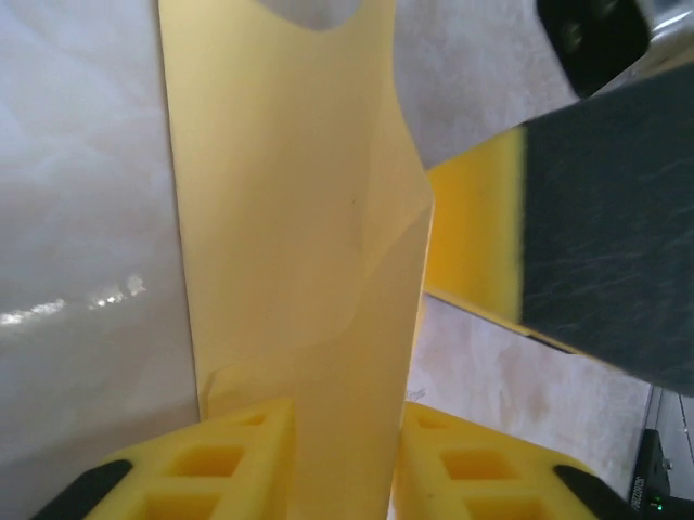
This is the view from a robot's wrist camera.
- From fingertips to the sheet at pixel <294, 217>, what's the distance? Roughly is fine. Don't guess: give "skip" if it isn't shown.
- Approx. 6 cm.
